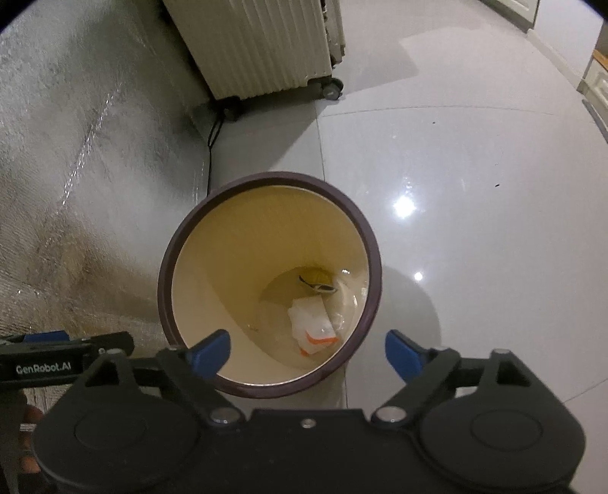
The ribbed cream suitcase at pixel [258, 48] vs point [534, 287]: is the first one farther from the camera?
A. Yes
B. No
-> A
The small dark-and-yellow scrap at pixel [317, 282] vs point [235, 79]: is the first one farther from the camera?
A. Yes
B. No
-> B
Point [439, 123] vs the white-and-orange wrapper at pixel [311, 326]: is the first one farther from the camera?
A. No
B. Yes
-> B
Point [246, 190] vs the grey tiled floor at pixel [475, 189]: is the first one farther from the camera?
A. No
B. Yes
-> A
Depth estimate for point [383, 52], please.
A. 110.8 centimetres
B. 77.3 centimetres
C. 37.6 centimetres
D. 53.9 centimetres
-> B
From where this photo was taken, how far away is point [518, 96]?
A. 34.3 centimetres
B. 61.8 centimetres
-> B
